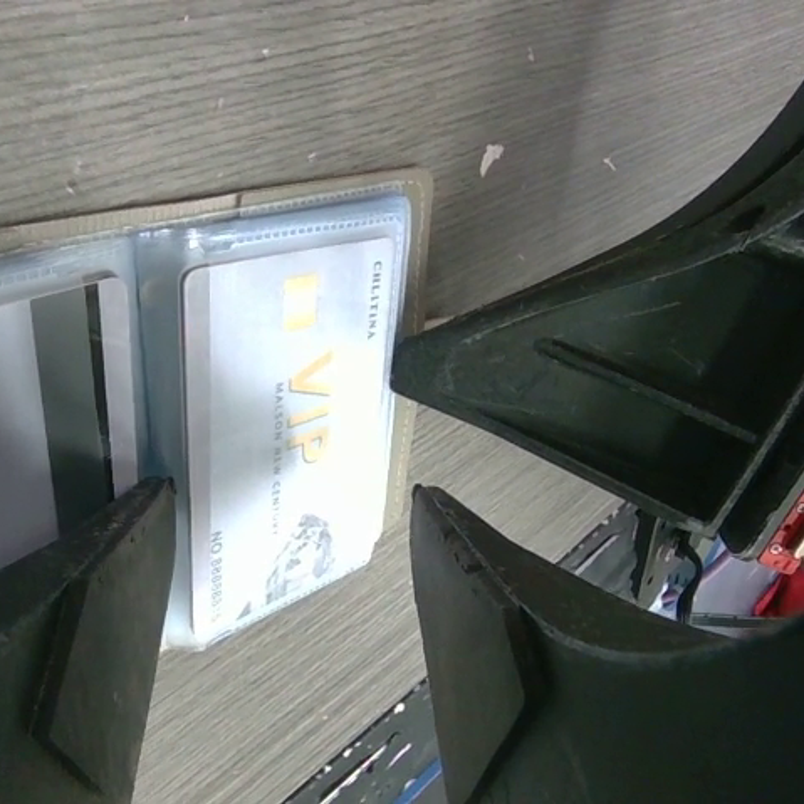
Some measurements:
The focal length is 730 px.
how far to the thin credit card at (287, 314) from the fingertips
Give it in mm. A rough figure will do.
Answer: 37 millimetres.
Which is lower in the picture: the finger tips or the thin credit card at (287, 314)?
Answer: The finger tips.
